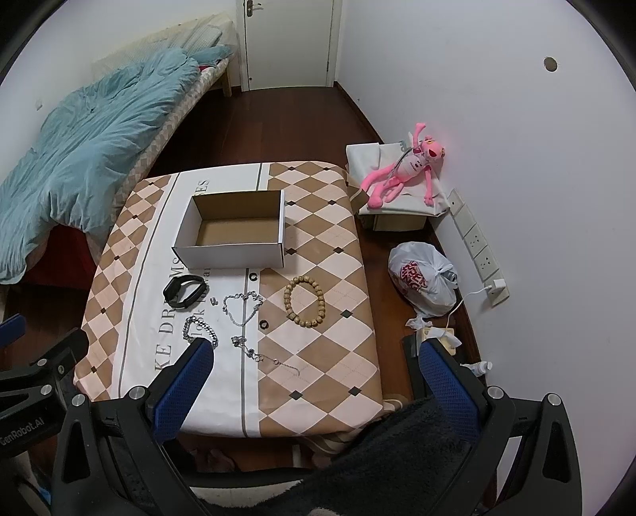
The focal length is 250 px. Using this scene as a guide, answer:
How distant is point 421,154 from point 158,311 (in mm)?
979

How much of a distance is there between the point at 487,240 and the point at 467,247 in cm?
11.1

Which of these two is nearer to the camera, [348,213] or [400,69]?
[348,213]

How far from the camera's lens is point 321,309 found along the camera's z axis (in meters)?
0.378

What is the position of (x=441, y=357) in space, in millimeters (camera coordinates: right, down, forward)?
(52, 36, 88)

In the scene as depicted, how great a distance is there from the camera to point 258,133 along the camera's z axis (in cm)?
145.6

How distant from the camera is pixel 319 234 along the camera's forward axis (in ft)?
1.506

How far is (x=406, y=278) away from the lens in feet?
2.505

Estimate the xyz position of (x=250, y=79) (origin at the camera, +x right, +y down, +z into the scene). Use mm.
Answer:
(-650, -1902, 1831)

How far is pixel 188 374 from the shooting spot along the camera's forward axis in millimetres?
80

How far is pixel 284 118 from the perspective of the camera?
1581 millimetres

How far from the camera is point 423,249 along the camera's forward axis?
33.15 inches

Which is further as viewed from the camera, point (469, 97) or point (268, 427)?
point (469, 97)

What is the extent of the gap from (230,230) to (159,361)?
27.6 cm

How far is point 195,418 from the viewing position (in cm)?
28.2

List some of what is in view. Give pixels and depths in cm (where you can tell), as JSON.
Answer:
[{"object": "empty white cardboard box", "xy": [231, 252], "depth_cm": 37.1}, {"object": "wooden bead bracelet", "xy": [305, 302]}, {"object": "pink plush toy", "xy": [402, 175], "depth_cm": 90.3}, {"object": "black wristband", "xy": [184, 292], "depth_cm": 38.3}, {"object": "chunky silver chain bracelet", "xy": [200, 330]}, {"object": "thin silver chain", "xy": [243, 308]}]

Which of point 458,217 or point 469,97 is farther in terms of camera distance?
point 458,217

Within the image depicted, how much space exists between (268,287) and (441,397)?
0.345 meters
